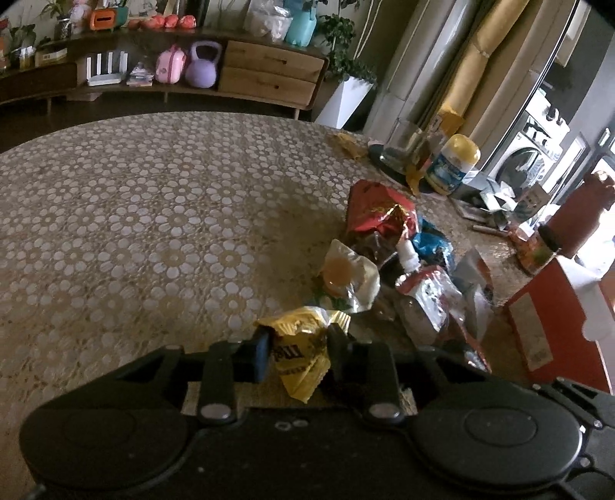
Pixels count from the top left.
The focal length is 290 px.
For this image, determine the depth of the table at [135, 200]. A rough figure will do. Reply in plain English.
The table at [135, 200] appears at a camera distance of 0.25 metres.

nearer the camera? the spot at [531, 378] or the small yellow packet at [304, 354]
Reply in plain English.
In the depth comparison of the spot at [531, 378] and the small yellow packet at [304, 354], the closer one is the small yellow packet at [304, 354].

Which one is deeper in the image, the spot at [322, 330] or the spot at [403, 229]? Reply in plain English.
Ranking the spot at [403, 229] and the spot at [322, 330] by depth, the farther comes out as the spot at [403, 229].

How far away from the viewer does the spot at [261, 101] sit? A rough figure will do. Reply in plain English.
From where the picture was taken, the spot at [261, 101] is about 1.31 metres away.

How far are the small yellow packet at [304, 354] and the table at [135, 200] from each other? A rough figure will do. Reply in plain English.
The distance separating the small yellow packet at [304, 354] and the table at [135, 200] is roughly 0.23 metres.

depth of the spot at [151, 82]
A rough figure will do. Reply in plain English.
The spot at [151, 82] sits 1.12 metres from the camera.

